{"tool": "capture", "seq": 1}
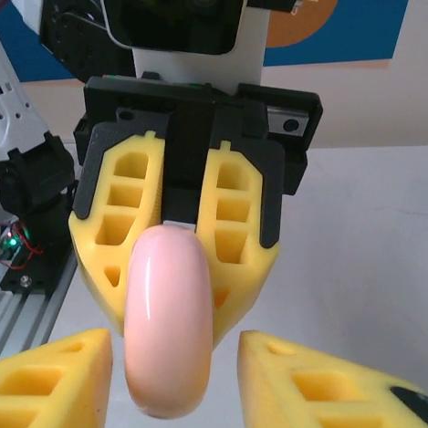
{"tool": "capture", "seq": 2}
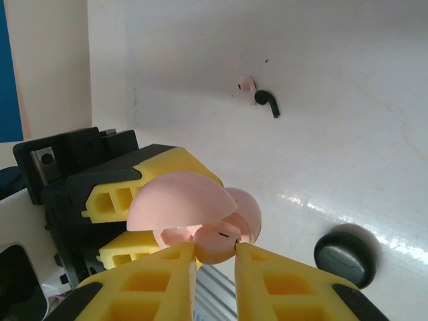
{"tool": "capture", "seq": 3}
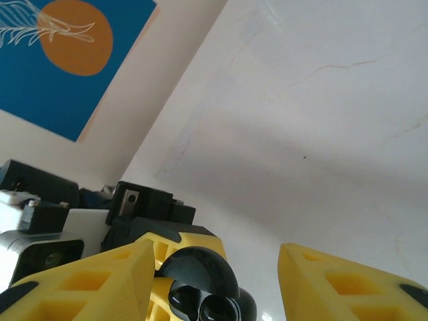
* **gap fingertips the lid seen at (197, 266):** 1.4 inches
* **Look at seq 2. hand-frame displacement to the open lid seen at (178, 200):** left by 0.5 inches, up by 0.8 inches and forward by 0.2 inches
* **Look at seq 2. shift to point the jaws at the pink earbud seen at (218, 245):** right by 0.0 inches and up by 0.2 inches
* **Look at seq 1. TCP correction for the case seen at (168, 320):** left by 0.1 inches and up by 0.7 inches
